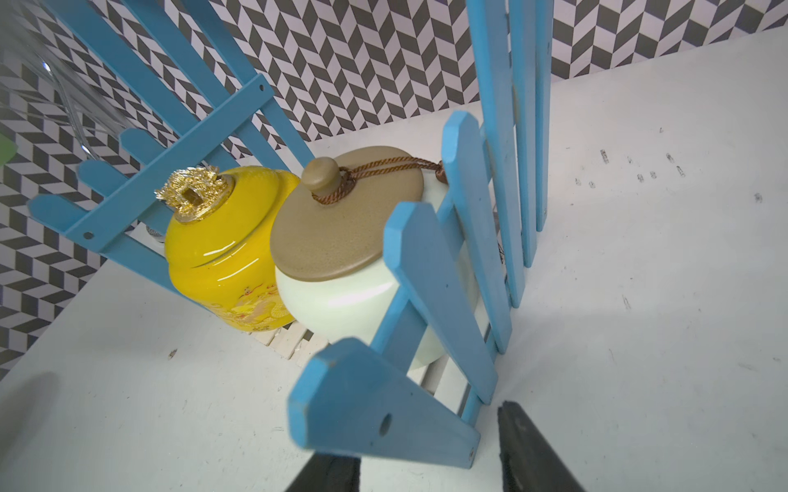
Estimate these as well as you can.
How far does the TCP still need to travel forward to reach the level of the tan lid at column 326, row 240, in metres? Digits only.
0.069

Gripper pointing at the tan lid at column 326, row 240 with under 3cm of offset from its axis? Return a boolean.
false

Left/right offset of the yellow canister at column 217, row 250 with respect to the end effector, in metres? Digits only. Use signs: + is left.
0.145

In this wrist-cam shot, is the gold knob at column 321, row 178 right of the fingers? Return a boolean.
false

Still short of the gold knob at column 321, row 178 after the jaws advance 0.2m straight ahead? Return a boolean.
false

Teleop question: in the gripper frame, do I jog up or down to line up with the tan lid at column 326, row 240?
up

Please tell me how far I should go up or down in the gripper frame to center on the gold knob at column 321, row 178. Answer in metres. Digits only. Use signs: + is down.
-0.057

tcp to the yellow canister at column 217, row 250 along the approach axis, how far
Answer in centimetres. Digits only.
11.6

